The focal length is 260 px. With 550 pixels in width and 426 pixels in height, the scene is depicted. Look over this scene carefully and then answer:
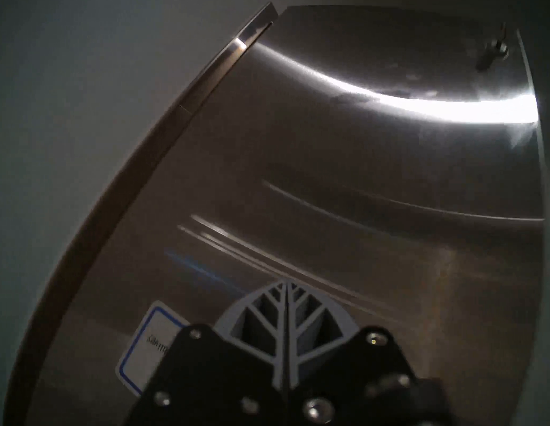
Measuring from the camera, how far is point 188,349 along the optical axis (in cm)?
7.4

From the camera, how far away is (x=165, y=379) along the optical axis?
0.062m

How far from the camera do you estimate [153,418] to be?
0.050 metres

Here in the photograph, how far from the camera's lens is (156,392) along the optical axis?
0.190 feet

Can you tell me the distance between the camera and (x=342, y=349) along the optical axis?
71mm

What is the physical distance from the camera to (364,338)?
0.246 feet

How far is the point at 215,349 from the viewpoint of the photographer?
2.91 inches

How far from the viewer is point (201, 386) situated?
0.199ft

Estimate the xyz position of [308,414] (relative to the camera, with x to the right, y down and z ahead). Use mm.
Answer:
(7, 44, 51)

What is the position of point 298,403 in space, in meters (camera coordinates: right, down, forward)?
(0.005, 0.043, 0.054)

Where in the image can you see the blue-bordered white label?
(146, 345)
